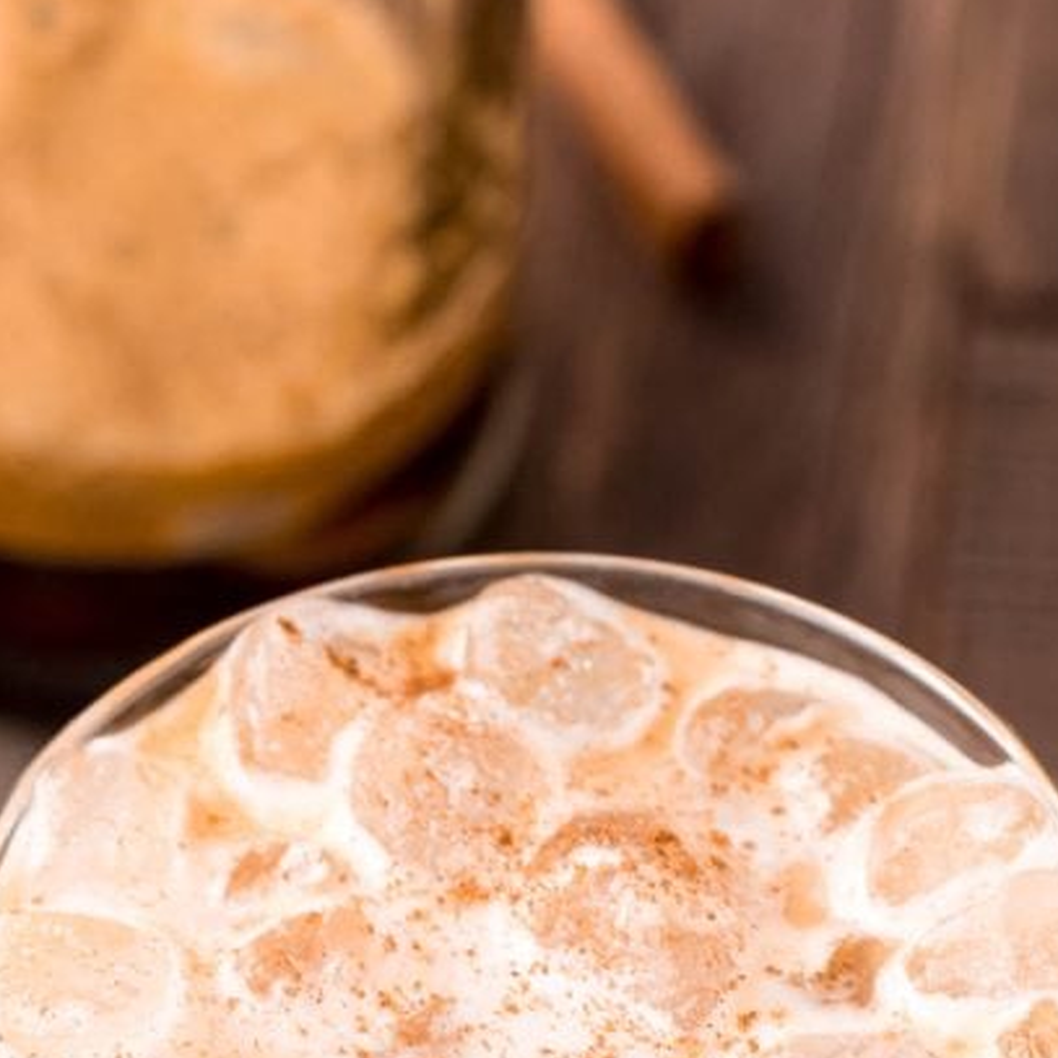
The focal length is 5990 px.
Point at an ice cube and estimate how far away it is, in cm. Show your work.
Pixel: (791, 755)
Edges: (687, 723), (913, 778)
Size in pixels = sqrt((913 - 687)^2 + (778 - 723)^2) = 233 px
Real size: about 1.7 cm
Distance from the camera = focal length * real size / size in pixels = 5990 * 1.7 / 233 = 43.7 cm
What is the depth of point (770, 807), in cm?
43.9
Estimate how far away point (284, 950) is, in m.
0.430
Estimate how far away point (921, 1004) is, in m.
0.426
